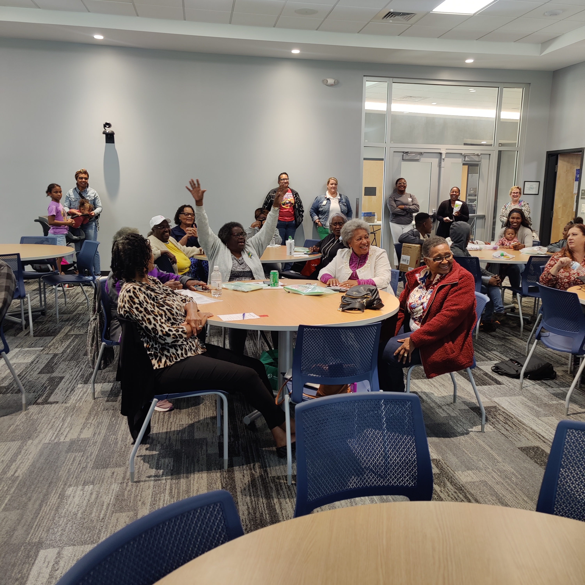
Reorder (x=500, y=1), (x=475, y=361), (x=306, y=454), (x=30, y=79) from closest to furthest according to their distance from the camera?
(x=306, y=454)
(x=475, y=361)
(x=500, y=1)
(x=30, y=79)

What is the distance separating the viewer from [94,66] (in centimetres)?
853

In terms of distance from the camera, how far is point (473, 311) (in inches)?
124

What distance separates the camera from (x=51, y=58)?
8.36m

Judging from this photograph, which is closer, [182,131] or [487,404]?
[487,404]

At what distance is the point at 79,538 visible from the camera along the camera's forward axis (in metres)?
2.31

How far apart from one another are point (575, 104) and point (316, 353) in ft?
31.1

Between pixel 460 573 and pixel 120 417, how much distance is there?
9.89ft

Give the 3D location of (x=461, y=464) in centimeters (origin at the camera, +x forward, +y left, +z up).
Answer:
(296, -100, -102)

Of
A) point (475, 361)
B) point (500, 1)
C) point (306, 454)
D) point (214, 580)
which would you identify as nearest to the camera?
point (214, 580)

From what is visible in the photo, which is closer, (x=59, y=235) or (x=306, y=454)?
(x=306, y=454)

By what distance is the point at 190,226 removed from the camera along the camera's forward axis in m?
6.55

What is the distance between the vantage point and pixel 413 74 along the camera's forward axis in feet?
31.8

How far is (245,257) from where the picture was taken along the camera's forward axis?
455 cm

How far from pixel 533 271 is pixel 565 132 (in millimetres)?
5678

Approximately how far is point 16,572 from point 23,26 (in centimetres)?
807

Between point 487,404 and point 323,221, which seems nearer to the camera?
point 487,404

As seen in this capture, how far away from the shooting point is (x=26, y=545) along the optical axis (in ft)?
7.43

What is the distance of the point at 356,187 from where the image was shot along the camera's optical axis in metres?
9.81

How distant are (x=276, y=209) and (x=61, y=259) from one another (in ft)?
12.9

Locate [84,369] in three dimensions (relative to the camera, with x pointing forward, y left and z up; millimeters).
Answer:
(4543, 1884, -698)

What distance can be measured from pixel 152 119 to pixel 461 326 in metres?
7.45

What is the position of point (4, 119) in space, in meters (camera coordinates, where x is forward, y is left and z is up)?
(8.37, 4.80, 2.90)
